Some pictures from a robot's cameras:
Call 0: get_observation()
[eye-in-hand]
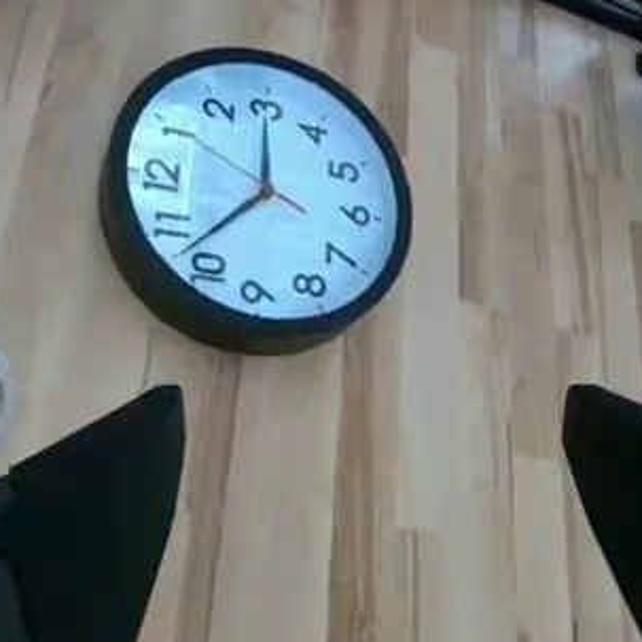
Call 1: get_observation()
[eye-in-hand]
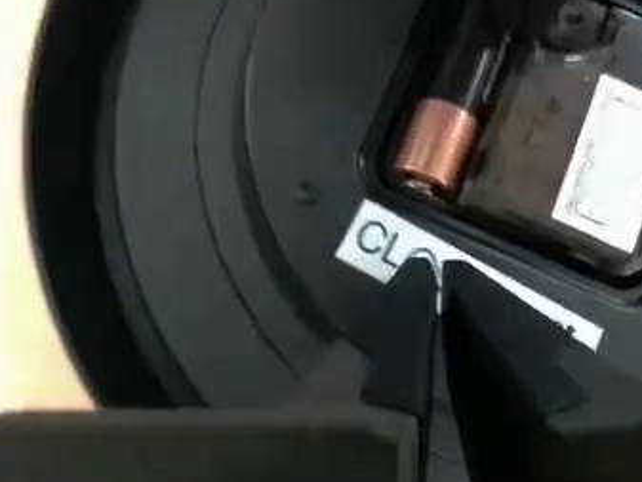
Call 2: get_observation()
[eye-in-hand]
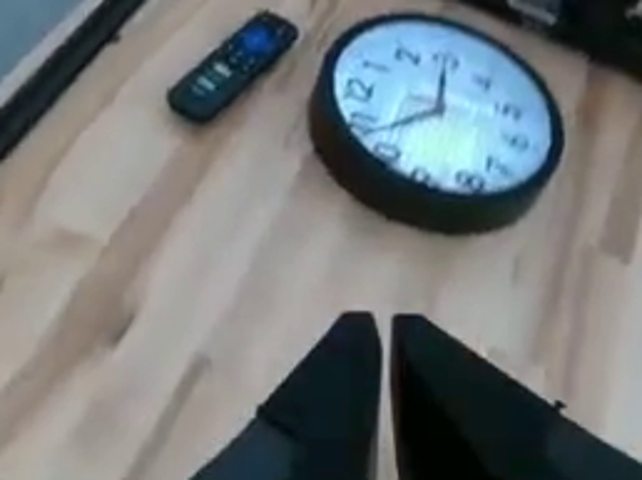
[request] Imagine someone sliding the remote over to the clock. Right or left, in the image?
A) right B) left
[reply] A) right
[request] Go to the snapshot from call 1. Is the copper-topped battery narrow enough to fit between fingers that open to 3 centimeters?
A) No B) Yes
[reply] B) Yes
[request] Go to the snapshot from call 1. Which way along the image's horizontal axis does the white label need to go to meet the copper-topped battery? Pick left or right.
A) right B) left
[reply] B) left
